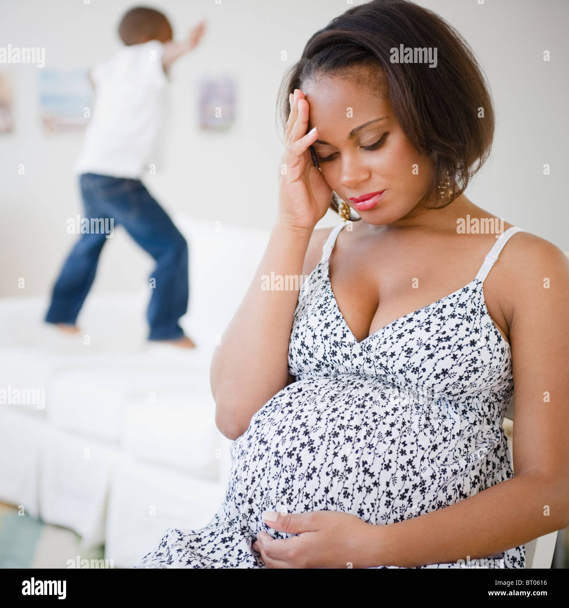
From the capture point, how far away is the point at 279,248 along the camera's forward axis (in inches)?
40.1

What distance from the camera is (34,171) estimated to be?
3.70 m

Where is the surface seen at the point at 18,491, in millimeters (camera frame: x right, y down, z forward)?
(-983, 692, 2281)

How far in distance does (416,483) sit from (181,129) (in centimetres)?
300

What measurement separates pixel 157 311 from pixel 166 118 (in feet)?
3.52

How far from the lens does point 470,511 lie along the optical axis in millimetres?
799

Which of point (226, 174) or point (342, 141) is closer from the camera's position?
point (342, 141)

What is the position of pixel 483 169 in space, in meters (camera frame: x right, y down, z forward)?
(0.79, -0.53, 2.45)

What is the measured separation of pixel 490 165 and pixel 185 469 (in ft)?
5.33

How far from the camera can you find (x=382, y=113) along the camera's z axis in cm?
90

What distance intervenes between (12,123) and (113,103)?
985 mm

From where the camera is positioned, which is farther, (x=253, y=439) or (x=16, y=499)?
(x=16, y=499)

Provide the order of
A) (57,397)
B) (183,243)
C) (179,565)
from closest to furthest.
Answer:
(179,565), (57,397), (183,243)

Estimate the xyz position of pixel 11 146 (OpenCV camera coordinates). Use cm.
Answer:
(-163, -94, 369)

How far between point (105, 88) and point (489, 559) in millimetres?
2964

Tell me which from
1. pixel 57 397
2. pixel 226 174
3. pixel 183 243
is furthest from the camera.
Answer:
pixel 226 174

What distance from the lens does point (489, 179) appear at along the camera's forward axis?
249 centimetres

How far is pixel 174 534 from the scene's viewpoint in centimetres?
91

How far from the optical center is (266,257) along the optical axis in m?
1.03

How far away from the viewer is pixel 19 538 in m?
2.10

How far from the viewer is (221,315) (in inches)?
92.7

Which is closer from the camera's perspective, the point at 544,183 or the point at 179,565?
the point at 179,565

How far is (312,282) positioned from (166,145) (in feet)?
8.55
